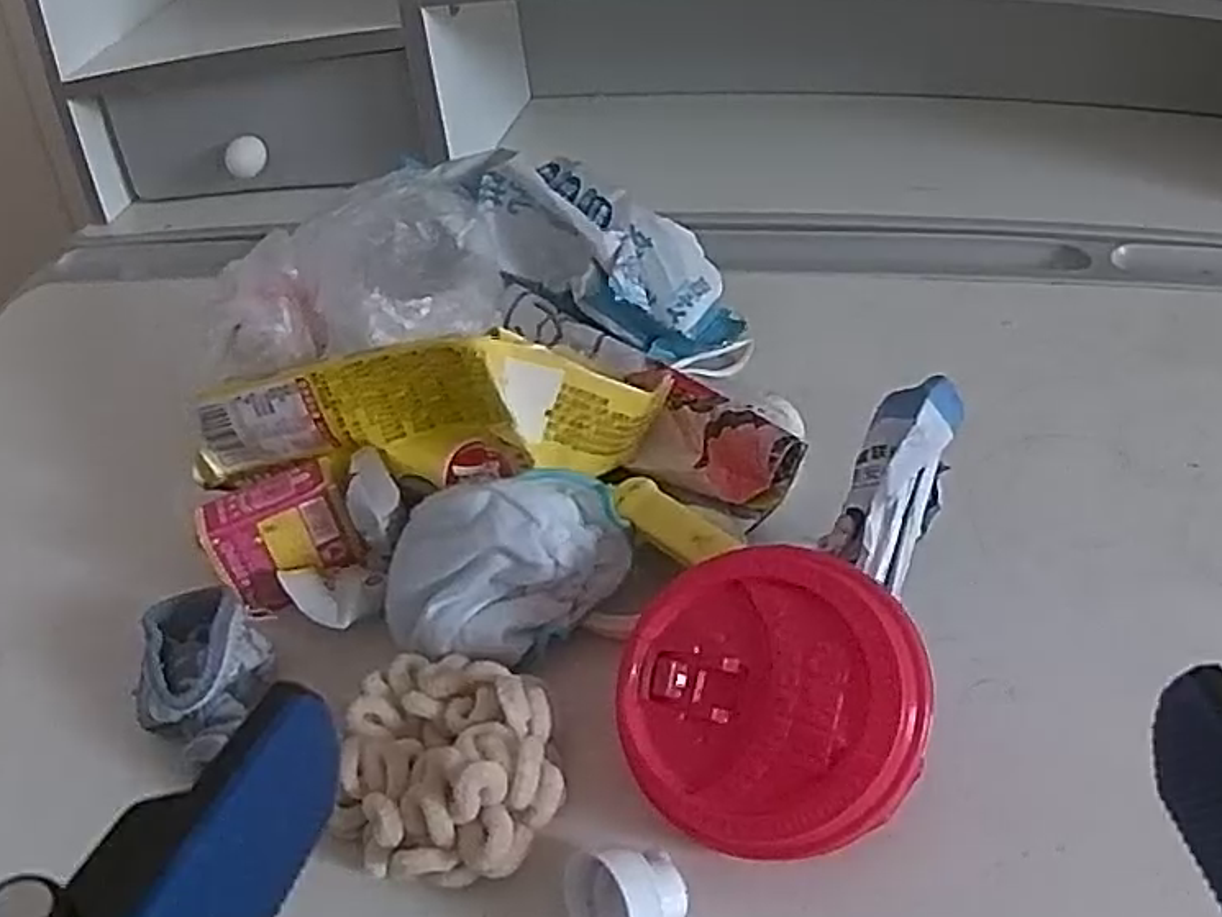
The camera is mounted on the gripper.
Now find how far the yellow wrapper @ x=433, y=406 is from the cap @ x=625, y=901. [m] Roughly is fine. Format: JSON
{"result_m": 0.15}
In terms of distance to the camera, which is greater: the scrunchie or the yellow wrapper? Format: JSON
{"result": "yellow wrapper"}
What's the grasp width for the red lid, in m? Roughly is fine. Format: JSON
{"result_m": 0.08}
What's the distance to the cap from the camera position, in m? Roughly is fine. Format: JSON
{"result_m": 0.21}
